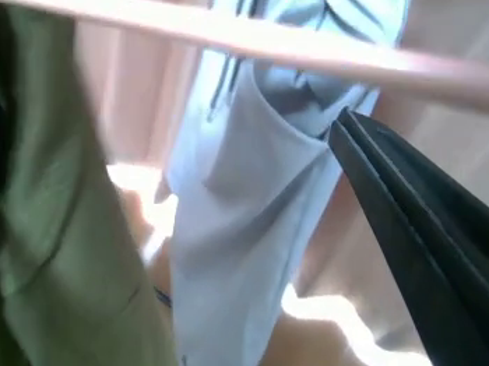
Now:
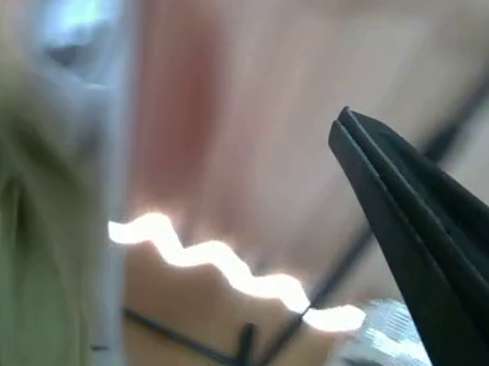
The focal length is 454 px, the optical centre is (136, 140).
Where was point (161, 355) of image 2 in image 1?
out of view
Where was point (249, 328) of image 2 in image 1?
out of view
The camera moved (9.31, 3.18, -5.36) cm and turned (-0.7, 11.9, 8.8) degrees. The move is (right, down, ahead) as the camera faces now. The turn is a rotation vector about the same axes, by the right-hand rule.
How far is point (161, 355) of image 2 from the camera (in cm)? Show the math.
Match in image 1: out of view, so can't triangulate
Depth ≈ 102.2 cm
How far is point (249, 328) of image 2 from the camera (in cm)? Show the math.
Match in image 1: out of view, so can't triangulate
Depth ≈ 108.5 cm
